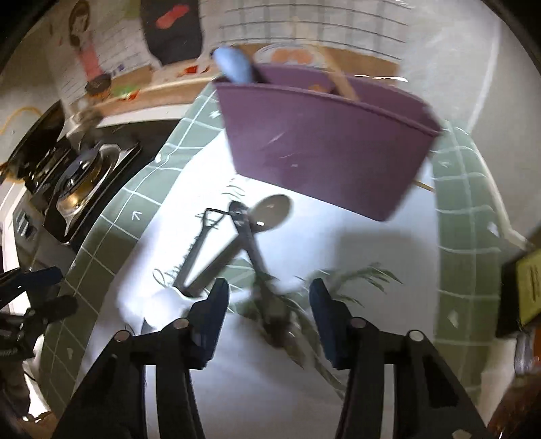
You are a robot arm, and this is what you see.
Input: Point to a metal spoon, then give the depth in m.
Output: (272, 209), 0.196m
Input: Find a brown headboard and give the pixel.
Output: There isn't a brown headboard in this view.
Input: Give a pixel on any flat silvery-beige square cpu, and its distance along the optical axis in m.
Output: No flat silvery-beige square cpu in view, so I can't say.
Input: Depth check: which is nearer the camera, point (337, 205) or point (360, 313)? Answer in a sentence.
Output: From the camera's viewpoint, the closer of point (337, 205) and point (360, 313) is point (360, 313).
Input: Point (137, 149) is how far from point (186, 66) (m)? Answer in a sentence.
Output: Point (186, 66) and point (137, 149) are 0.203m apart.
